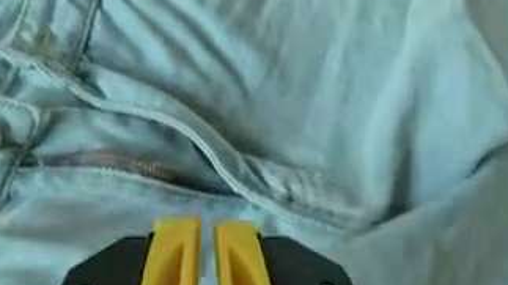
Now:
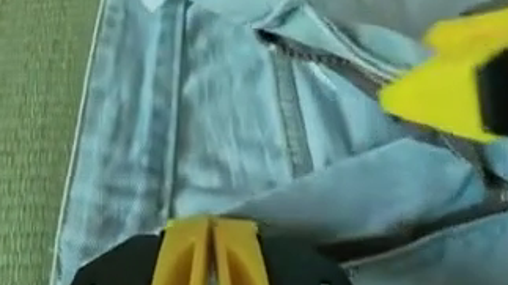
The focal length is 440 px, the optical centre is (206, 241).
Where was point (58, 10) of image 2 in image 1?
out of view
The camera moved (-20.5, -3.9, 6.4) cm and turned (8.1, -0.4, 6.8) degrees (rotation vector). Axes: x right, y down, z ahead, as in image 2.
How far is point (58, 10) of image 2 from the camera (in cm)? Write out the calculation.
In image 1: out of view, so can't triangulate
Depth: about 28.8 cm
